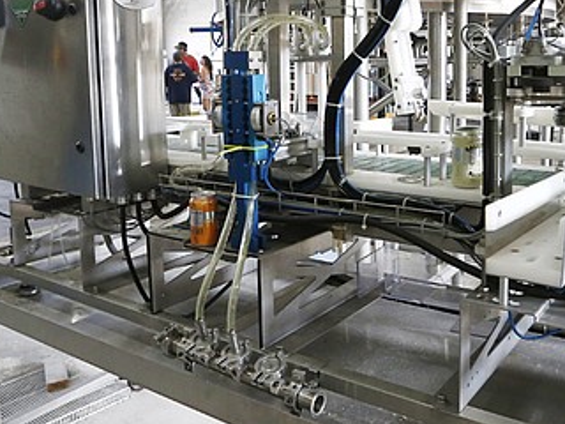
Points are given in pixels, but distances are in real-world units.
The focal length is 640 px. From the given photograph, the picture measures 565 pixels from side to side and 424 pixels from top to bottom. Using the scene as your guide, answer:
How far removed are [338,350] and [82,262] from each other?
645mm

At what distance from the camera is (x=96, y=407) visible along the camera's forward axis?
2651 millimetres

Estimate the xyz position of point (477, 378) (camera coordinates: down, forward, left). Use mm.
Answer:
(258, 1018, -309)

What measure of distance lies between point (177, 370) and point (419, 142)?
0.66 metres

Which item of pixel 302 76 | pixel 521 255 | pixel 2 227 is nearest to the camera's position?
pixel 521 255

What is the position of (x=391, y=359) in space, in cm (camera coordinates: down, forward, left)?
(26, 118, -20)

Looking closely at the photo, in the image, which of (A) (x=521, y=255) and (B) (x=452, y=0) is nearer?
(A) (x=521, y=255)

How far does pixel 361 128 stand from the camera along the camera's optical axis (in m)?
1.61

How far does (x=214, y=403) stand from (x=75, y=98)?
643 millimetres

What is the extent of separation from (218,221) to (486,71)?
58cm

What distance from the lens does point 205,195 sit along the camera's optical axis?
1227 millimetres

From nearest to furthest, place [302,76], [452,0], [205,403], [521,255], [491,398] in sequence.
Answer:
1. [521,255]
2. [491,398]
3. [205,403]
4. [302,76]
5. [452,0]

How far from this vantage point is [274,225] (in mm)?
1308

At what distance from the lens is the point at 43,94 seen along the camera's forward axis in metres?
1.37

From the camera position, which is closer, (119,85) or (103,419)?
(119,85)

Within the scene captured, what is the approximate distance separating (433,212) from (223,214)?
16.3 inches

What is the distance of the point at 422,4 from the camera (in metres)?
3.22

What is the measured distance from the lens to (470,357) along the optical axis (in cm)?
100

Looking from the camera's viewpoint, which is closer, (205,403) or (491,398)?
(491,398)

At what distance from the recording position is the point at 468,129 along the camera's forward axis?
116cm

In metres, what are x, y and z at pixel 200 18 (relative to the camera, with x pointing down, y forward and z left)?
(-3.80, 12.27, 1.58)

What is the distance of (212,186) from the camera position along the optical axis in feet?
4.34

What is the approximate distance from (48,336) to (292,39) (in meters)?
0.87
